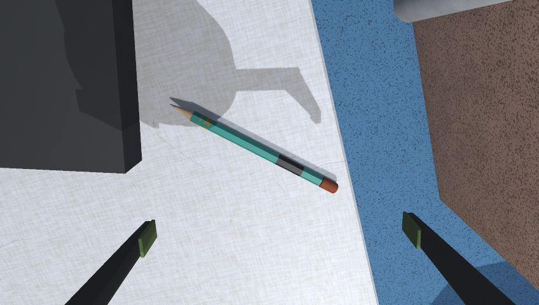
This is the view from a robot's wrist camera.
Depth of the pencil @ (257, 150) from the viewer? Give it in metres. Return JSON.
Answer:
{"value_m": 0.255}
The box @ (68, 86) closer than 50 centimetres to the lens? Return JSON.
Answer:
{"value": true}
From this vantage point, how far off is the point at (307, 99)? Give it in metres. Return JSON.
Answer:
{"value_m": 0.252}
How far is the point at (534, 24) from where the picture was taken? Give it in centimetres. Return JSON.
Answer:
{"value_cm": 51.9}
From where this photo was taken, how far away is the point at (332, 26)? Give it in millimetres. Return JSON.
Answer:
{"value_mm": 978}
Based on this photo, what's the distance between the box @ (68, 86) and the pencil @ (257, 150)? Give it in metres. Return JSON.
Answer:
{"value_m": 0.129}
